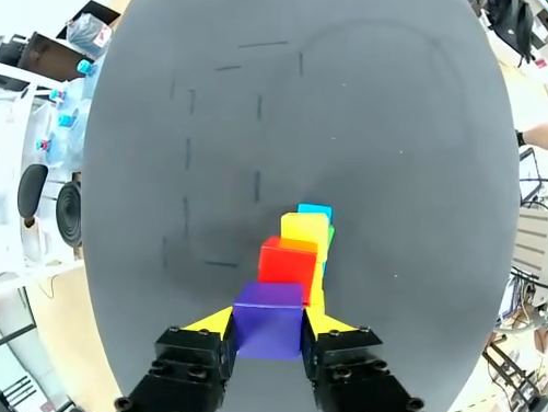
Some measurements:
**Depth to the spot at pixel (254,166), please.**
24.1 cm

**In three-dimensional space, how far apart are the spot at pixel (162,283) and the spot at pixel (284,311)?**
23.2 cm

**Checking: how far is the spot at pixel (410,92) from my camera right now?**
21.6 cm

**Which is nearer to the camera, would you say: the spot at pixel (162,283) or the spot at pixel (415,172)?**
the spot at pixel (415,172)

